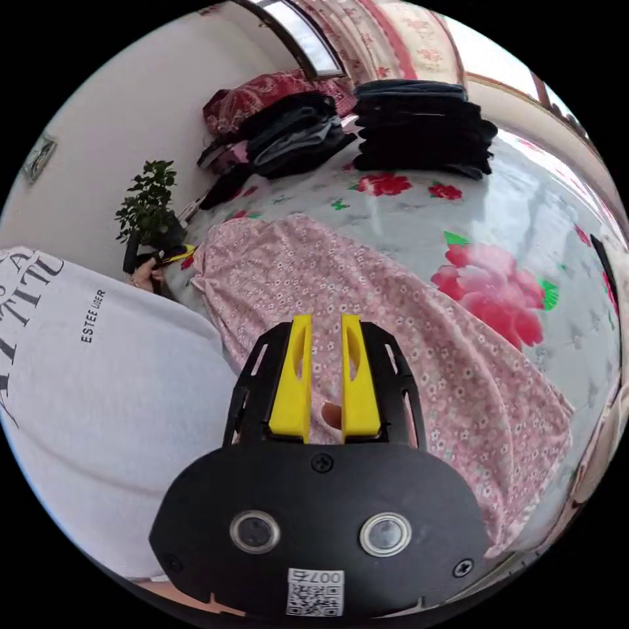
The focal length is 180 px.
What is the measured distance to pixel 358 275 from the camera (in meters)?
0.278

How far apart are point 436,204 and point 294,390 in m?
0.436

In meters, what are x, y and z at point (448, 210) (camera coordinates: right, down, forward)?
(0.275, -0.222, 0.269)

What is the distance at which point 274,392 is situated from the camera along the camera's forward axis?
7.2cm

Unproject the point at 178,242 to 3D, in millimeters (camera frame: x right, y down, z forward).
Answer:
(-656, -382, 710)

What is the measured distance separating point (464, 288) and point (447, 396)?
0.505 ft

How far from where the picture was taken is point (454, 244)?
0.240m

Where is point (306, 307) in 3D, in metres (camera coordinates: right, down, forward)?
(-0.009, -0.021, 0.291)

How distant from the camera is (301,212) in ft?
1.447

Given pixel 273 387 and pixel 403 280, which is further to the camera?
pixel 403 280

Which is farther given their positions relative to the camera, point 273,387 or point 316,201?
point 316,201

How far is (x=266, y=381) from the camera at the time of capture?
7.6cm

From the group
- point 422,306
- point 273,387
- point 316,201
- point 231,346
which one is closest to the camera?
point 273,387

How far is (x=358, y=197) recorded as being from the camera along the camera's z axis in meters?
0.380

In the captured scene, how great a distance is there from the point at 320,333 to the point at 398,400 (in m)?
0.201

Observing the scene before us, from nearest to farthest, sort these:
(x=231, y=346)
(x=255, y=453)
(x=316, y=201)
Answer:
(x=255, y=453) → (x=231, y=346) → (x=316, y=201)

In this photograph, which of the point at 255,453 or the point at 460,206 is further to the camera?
the point at 460,206

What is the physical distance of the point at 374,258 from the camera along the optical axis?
27.9cm

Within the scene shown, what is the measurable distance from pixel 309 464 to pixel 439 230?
37.6cm

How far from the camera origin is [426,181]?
32.3 cm

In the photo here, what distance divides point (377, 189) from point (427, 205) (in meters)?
0.142

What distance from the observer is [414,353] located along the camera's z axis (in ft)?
0.662

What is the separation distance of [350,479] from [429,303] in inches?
9.21
